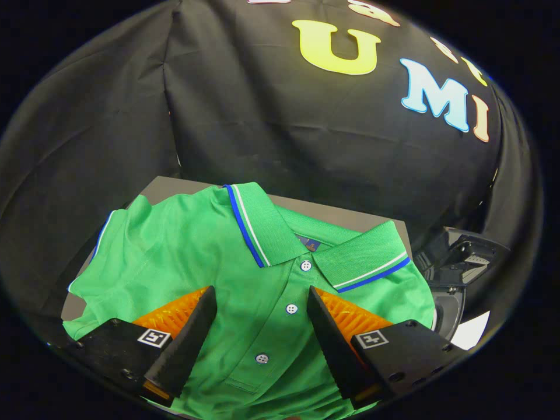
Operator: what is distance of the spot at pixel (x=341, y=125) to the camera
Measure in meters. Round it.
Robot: 0.59
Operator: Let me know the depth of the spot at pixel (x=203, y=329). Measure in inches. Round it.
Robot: 4
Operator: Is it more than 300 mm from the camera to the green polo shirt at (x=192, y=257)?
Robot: nope
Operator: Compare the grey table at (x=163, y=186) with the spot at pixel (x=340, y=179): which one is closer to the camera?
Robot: grey table at (x=163, y=186)
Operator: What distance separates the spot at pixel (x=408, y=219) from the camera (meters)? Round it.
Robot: 0.83
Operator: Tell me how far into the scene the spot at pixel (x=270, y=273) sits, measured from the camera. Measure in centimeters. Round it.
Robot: 14
